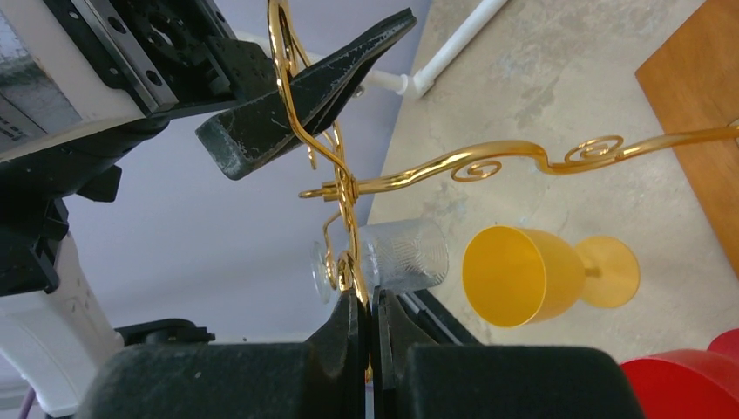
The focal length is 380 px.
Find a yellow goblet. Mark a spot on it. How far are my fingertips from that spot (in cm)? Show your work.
Where the fingertips would meet: at (371, 281), depth ~ 14.8 cm
Yellow goblet: at (530, 274), depth ~ 34.1 cm
Forward = object depth - fingertip depth = 34.1 - 14.8 = 19.3 cm
Right of the fingertips ~ 14.1 cm
Down from the fingertips ~ 2.8 cm
Total distance = sqrt(forward**2 + right**2 + down**2) = sqrt(19.3**2 + 14.1**2 + 2.8**2) = 24.1 cm
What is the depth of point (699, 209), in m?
0.327
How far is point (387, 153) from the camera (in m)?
0.768
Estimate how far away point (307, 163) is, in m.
0.705
